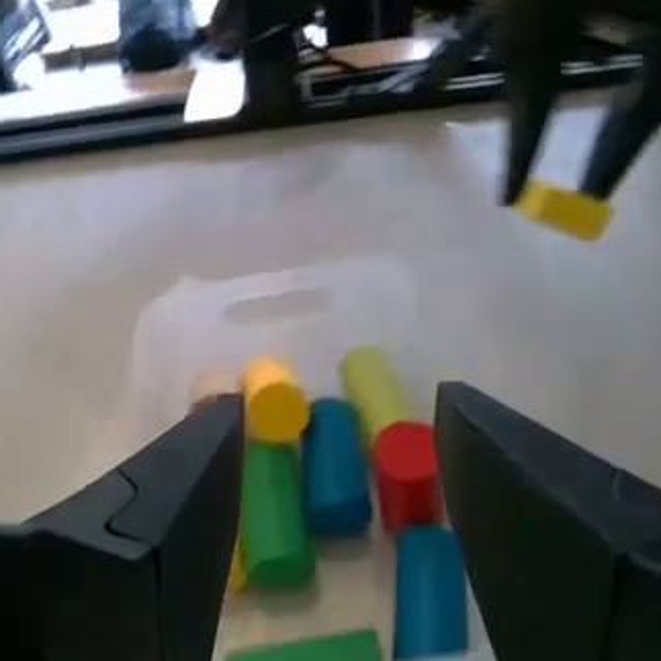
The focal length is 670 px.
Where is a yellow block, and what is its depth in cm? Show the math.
Position in the image: (565, 211)
Edges: (522, 194), (606, 225)
Apparent size = sqrt((606 - 522)**2 + (225 - 194)**2) = 90 px
Physical size ~ 3.3 cm
Distance from the camera = focal length * physical size / apparent size = 670 * 3.3 / 90 = 24.6 cm
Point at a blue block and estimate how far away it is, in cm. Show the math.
Position in the image: (338, 508)
Edges: (329, 399), (340, 535)
Apparent size = sqrt((340 - 329)**2 + (535 - 399)**2) = 136 px
Physical size ~ 6.4 cm
Distance from the camera = focal length * physical size / apparent size = 670 * 6.4 / 136 = 31.5 cm
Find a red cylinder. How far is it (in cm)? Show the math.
Position in the image: (406, 443)
Edges: (399, 422), (412, 525)
Apparent size = sqrt((412 - 399)**2 + (525 - 422)**2) = 104 px
Physical size ~ 4.5 cm
Distance from the camera = focal length * physical size / apparent size = 670 * 4.5 / 104 = 29.0 cm
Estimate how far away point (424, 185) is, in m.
0.524
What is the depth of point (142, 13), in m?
2.748
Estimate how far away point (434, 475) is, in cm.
26.3
